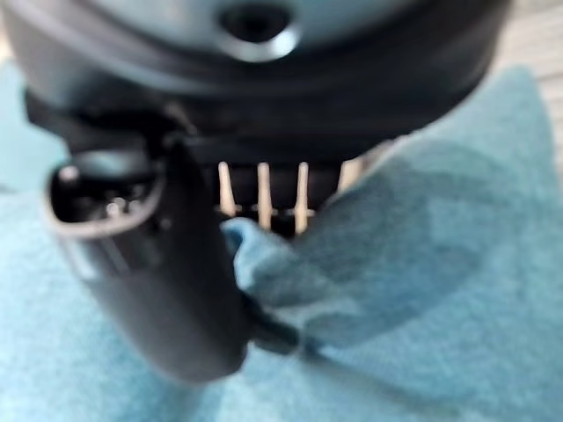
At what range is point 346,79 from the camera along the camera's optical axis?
0.157 ft

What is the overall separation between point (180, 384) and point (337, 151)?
0.102 m

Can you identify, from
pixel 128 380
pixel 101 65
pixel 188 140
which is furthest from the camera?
pixel 128 380

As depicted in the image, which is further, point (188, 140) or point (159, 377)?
point (159, 377)

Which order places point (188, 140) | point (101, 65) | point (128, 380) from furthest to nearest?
point (128, 380) > point (188, 140) > point (101, 65)

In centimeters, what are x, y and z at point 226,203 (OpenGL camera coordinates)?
(-2.9, 0.9, -14.3)

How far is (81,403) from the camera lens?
0.291ft

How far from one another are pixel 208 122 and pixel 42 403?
0.108 meters

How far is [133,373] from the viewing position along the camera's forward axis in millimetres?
94

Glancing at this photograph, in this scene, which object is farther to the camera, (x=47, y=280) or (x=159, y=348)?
(x=47, y=280)

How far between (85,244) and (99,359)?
0.227 ft

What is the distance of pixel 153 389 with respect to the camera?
9.7cm

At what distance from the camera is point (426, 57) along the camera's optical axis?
4.7cm

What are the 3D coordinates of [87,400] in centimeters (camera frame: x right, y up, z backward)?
(-6.5, -6.1, -8.9)

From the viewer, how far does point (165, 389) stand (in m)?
0.099

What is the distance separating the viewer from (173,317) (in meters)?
0.065

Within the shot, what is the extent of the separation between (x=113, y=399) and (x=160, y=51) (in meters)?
0.108

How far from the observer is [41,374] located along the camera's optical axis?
0.090 metres

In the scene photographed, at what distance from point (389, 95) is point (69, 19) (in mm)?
56

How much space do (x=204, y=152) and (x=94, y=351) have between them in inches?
3.30

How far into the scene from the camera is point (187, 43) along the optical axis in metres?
0.043

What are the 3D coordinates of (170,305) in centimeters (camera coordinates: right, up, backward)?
(-2.6, -2.0, -6.2)

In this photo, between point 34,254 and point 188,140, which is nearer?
point 188,140
